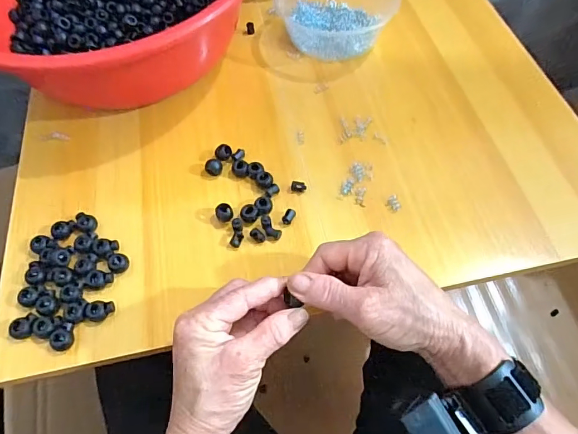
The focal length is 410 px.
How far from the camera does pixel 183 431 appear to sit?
0.875 ft

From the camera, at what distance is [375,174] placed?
0.414 m

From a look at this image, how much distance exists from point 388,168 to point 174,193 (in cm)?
21.6

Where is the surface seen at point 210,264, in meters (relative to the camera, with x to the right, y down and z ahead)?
(-0.071, 0.043, 0.376)

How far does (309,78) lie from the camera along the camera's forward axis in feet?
1.606

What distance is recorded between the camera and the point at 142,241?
389 mm

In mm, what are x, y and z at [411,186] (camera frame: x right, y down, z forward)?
(119, -30, 405)

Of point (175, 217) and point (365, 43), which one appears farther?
point (365, 43)

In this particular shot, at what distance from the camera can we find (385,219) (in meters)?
0.390

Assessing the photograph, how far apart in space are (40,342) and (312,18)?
0.457 meters

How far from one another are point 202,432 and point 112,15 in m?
0.489

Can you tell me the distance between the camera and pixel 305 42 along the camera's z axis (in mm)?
504

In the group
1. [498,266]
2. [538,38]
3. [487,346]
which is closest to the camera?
[487,346]

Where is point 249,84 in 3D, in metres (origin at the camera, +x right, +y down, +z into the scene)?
(-0.047, -0.157, 0.491)

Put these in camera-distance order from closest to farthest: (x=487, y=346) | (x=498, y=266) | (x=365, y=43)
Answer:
(x=487, y=346) < (x=498, y=266) < (x=365, y=43)

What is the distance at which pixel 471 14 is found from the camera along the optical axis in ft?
1.774

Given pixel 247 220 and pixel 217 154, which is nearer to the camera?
pixel 247 220

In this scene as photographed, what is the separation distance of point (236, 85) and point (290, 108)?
2.95 inches

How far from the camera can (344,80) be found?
48.7cm

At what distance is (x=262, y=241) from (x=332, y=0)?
1.149 ft

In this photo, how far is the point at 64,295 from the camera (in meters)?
0.355

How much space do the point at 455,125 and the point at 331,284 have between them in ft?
0.830
